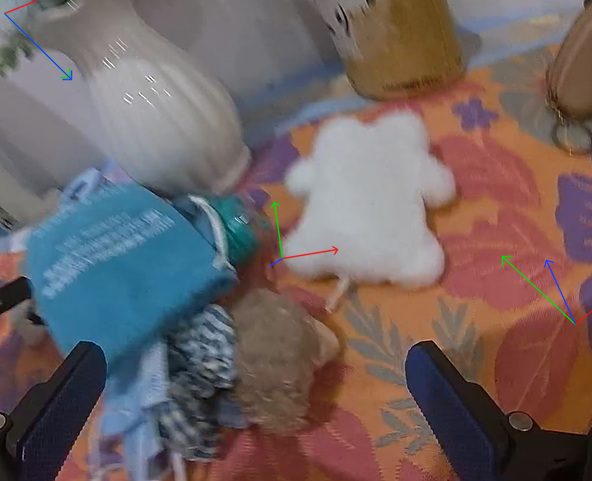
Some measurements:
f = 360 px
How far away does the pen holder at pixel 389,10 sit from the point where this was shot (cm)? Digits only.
18.5
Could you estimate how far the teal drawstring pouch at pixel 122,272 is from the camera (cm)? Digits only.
15.8
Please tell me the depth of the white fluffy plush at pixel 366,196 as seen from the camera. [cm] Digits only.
15.5
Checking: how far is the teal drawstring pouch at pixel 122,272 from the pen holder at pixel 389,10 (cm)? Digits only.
21.7
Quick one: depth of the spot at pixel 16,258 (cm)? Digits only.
33.4
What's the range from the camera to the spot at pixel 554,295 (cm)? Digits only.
12.4
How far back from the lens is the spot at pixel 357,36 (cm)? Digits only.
21.0
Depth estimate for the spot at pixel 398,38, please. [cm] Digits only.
19.9
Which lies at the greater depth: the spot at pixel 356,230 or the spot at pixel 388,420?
spot at pixel 356,230
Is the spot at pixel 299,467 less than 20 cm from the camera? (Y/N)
Y
